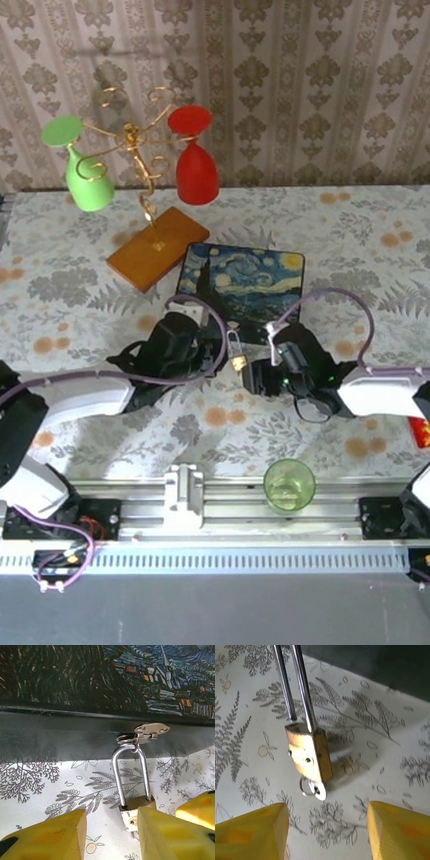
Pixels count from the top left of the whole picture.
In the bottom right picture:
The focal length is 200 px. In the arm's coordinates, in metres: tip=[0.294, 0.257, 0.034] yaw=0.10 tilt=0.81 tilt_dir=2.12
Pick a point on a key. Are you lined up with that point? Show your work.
Key: at (319, 790)
Spot straight below the gripper: (342, 808)
Offset right in the picture ≈ -0.013 m
Offset up in the picture ≈ 0.010 m
Picture right, in the arm's axes = (cos(yaw), sin(yaw)) = (cos(0.10), sin(0.10)) = (0.995, 0.100)
Picture up, in the arm's axes = (-sin(yaw), cos(yaw)) = (-0.100, 0.995)
Move = offset right * picture right + offset up * picture up = -0.013 * (0.995, 0.100) + 0.010 * (-0.100, 0.995) = (-0.014, 0.009) m
New position = tip + move = (0.294, 0.257) + (-0.014, 0.009) = (0.280, 0.266) m
Length of the move = sqrt((-0.014)^2 + 0.009^2) = 0.017 m
Lined up (within 0.02 m)? 0.017 < 0.02, so yes
